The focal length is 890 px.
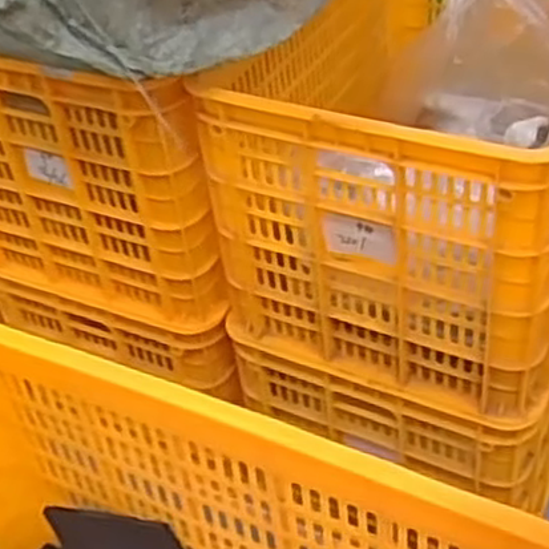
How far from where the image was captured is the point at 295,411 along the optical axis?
1.22 meters

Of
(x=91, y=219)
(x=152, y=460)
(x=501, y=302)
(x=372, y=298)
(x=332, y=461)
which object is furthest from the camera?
(x=91, y=219)

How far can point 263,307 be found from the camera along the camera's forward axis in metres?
1.11

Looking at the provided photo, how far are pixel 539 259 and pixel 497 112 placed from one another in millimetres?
385

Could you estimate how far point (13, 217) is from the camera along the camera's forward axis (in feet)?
4.01

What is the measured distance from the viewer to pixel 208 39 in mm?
884

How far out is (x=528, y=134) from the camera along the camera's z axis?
116.3 centimetres

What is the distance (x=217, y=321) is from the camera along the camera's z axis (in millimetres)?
1181

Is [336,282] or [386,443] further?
[386,443]

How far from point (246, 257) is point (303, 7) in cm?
30.5

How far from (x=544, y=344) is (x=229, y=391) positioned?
478 mm

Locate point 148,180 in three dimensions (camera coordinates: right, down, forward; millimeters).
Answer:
(-148, -111, 1038)

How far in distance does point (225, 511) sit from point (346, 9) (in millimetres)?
867

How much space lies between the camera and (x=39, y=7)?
789 millimetres

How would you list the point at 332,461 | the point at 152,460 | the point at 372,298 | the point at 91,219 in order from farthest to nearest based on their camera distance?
the point at 91,219, the point at 372,298, the point at 152,460, the point at 332,461

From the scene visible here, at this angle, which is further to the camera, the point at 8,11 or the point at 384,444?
the point at 384,444

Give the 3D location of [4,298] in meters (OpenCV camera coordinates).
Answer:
(-0.407, 0.035, 1.358)

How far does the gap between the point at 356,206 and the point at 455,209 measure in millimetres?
108

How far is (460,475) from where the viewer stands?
1112 mm

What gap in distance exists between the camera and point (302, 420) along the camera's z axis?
122.3cm

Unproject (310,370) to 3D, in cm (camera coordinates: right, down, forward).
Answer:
(4.6, 12.0, 113.3)

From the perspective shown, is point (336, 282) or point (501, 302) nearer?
point (501, 302)

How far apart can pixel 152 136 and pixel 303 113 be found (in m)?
0.20
